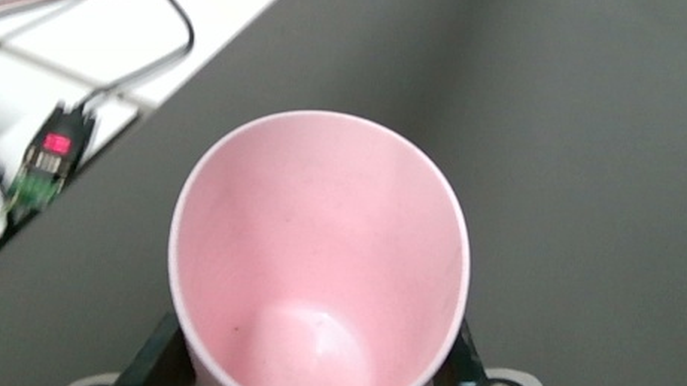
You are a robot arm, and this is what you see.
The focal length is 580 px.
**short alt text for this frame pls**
Empty cup between gripper fingers, seen from above

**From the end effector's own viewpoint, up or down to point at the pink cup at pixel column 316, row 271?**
Up in the wrist-cam view.

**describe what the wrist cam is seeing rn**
A pink cup sits at the bottom centre, open end facing the camera, with dark gripper parts partly visible on either side of it. Behind it is a plain dark grey surface. At the upper left there's a white tiled area with a cable and a small electronic device with a red light.

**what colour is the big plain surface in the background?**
Dark grey

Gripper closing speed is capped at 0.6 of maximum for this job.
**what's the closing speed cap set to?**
0.6 of maximum

